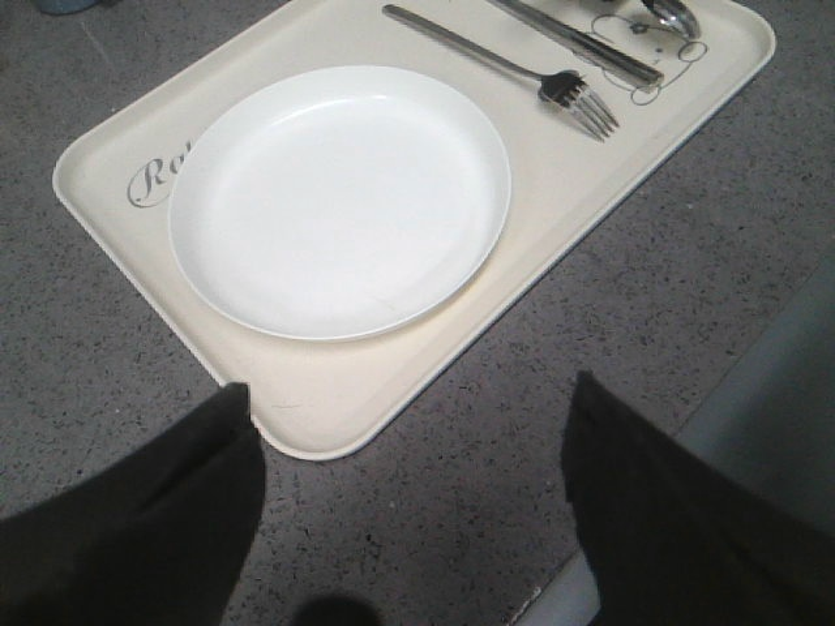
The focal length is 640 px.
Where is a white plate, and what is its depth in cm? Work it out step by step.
Location: (341, 201)
Endpoints: (171, 202), (508, 202)
Size in the image = 508 - 171 = 337 px
True size: about 18.5 cm
Distance = focal length * true size / size in the image = 640 * 18.5 / 337 = 35.1 cm
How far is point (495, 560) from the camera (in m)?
0.26
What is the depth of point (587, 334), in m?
0.31
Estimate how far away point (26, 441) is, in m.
0.31
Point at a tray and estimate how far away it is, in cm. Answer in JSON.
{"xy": [322, 397], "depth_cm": 30.5}
